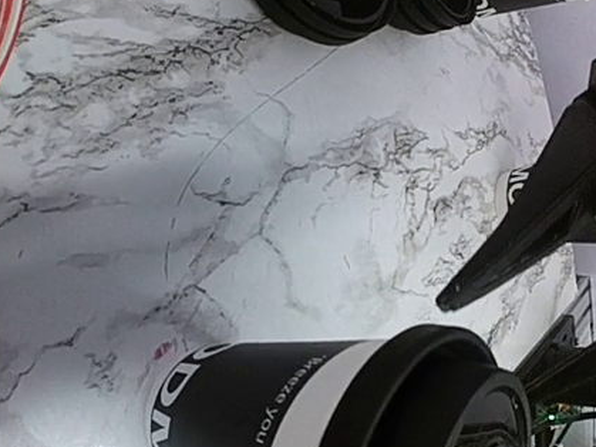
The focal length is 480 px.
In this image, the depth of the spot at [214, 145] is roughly 20.8 cm.
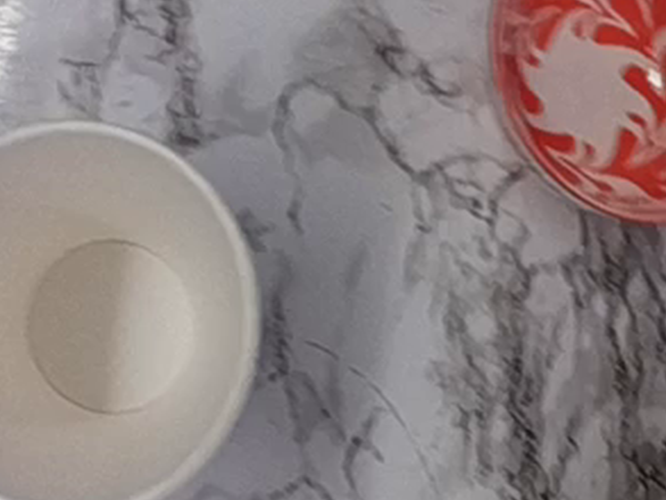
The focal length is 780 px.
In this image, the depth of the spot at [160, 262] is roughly 27.2 cm.
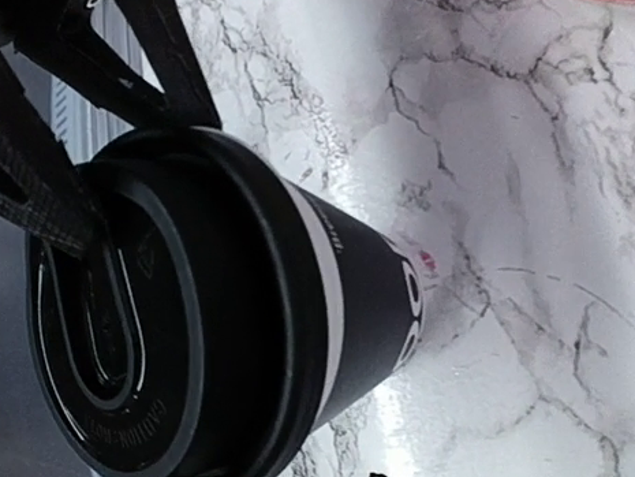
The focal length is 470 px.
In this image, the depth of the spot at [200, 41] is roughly 26.4 cm.
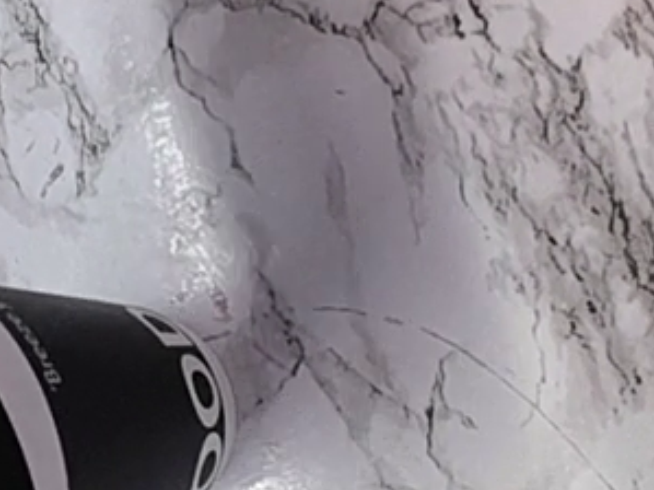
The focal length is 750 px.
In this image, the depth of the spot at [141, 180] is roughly 22.1 cm.
